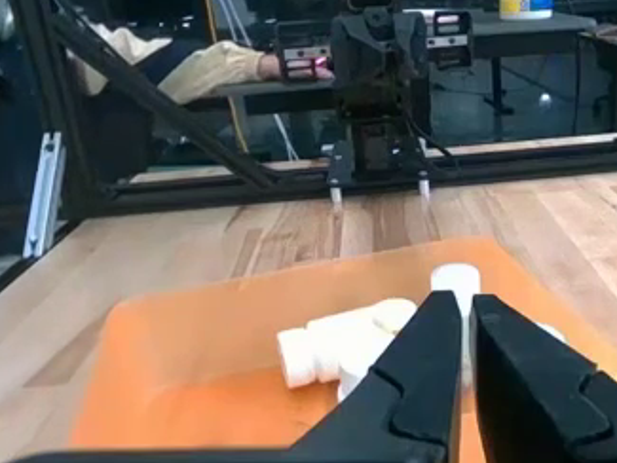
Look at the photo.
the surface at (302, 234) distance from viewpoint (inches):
26.0
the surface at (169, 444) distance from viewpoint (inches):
14.9
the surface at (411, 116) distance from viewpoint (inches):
28.1
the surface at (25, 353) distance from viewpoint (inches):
20.0
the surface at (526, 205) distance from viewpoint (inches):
25.7
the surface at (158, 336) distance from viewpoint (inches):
16.5
